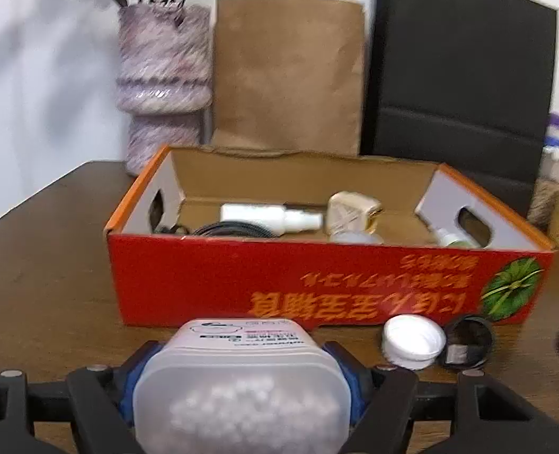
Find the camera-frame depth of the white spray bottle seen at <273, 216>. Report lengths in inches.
It's roughly 15 inches from the lens.

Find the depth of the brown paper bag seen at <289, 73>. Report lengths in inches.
It's roughly 20 inches from the lens.

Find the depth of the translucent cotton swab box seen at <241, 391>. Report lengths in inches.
It's roughly 4 inches from the lens.

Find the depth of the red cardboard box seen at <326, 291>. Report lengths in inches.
It's roughly 10 inches from the lens.

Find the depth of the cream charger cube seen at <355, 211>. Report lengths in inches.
It's roughly 15 inches from the lens.

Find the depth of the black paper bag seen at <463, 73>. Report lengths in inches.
It's roughly 17 inches from the lens.

